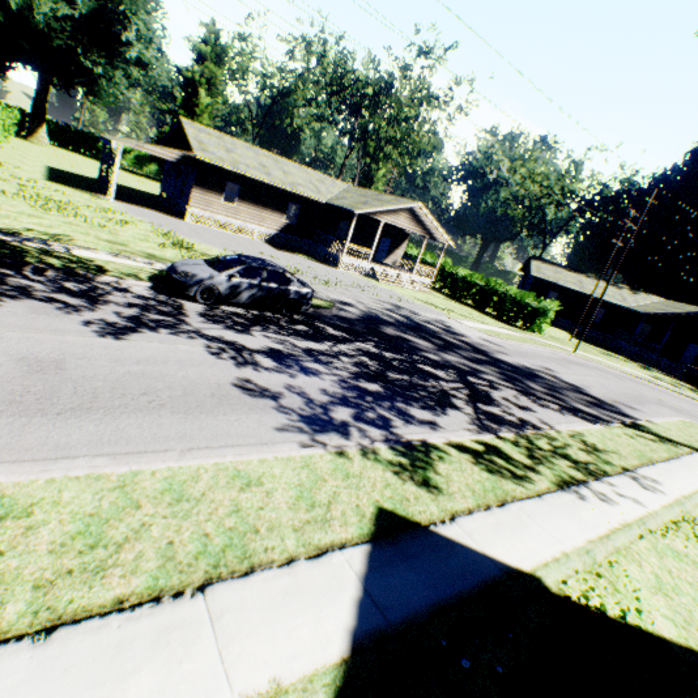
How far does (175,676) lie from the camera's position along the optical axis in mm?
3653

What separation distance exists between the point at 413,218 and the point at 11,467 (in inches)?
1253

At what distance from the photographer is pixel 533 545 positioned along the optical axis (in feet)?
22.6

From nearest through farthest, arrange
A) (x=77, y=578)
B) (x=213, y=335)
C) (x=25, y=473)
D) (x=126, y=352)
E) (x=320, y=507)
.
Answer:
1. (x=77, y=578)
2. (x=25, y=473)
3. (x=320, y=507)
4. (x=126, y=352)
5. (x=213, y=335)

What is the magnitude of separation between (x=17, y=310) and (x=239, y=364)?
184 inches

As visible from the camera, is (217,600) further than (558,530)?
No

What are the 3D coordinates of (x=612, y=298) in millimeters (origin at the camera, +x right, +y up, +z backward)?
(28146, 5458, -43707)

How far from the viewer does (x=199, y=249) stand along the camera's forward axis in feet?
71.2

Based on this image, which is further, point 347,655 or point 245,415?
point 245,415

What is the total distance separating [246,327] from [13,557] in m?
8.91

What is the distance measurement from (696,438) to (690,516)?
31.6ft

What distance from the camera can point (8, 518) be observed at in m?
4.49

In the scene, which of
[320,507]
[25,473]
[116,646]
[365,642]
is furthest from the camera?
[320,507]

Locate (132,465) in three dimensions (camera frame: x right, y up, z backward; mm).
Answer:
(-2876, -1542, -5726)

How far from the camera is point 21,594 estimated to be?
387 cm

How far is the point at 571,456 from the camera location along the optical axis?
11.0 meters

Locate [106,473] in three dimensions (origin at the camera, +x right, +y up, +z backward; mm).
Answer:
(-3066, -1565, -5459)

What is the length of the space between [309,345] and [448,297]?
92.7ft

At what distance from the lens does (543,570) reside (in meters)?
6.37

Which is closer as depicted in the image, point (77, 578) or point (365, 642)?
point (77, 578)

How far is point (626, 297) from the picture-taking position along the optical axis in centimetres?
4491

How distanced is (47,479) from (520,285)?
54.8 metres

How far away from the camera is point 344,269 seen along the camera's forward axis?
32.8 meters
